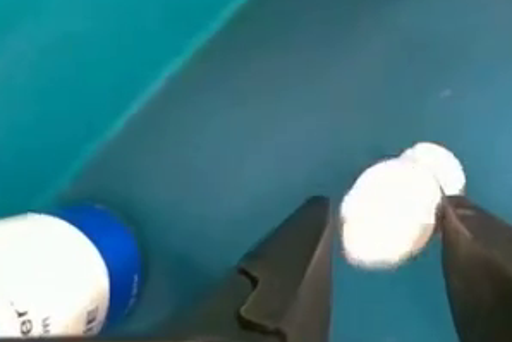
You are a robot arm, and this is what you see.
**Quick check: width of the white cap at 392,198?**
I'd put it at 0.018 metres.

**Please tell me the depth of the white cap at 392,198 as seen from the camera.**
Close to 0.110 metres.

